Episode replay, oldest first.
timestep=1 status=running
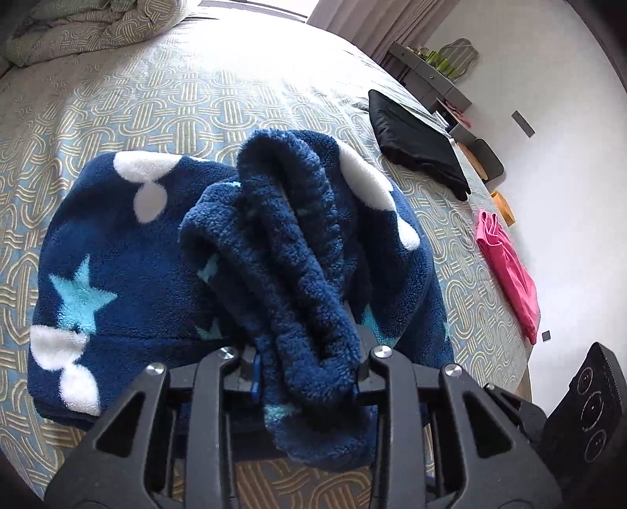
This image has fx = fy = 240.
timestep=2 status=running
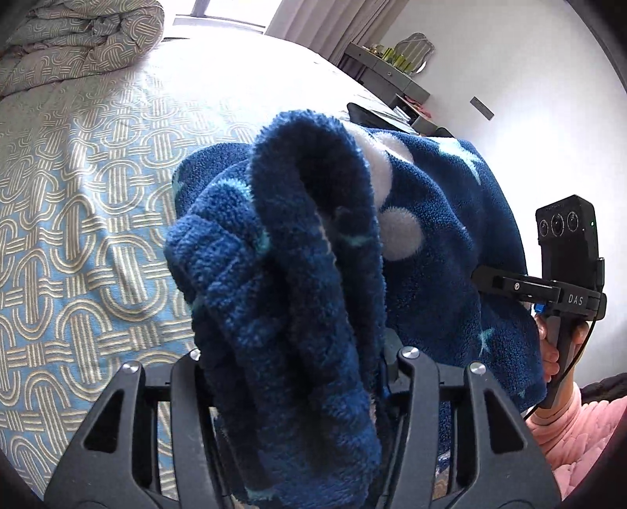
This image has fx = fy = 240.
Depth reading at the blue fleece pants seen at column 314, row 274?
approx. 5.9 cm
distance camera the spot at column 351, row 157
approx. 6.3 cm
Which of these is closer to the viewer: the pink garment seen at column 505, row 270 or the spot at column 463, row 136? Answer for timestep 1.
the pink garment seen at column 505, row 270
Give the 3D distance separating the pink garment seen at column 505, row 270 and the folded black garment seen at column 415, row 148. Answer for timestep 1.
approx. 30.7 cm
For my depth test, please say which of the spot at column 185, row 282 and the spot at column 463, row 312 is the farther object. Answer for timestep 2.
the spot at column 463, row 312
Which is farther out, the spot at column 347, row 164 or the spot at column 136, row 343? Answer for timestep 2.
the spot at column 136, row 343
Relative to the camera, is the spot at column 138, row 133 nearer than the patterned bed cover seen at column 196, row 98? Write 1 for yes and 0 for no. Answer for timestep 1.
1
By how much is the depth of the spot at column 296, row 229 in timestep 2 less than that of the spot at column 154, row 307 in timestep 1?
5.7 cm
